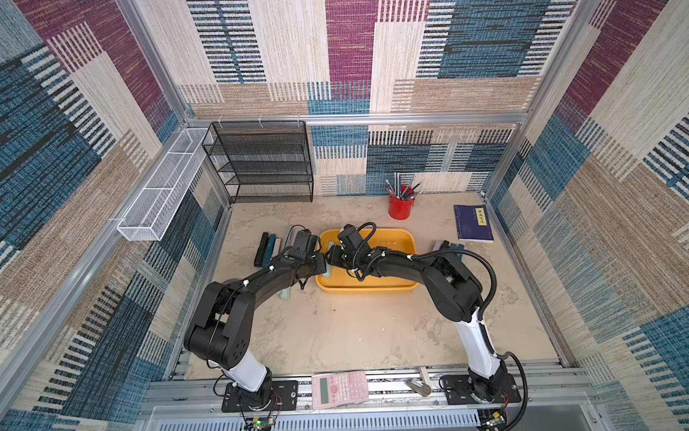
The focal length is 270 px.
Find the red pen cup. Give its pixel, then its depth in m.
(399, 209), 1.115 m
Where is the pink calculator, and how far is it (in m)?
(334, 388), 0.751 m
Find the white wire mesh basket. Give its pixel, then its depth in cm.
(145, 219), 71.1 cm
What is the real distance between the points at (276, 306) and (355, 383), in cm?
34.6
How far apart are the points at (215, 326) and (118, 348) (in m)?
0.432
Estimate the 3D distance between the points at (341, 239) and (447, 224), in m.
0.547
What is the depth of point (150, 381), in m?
0.778
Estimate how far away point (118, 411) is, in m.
0.668
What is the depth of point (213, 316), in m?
0.510
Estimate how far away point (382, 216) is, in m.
1.168
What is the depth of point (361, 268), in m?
0.750
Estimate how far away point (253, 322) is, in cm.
49.8
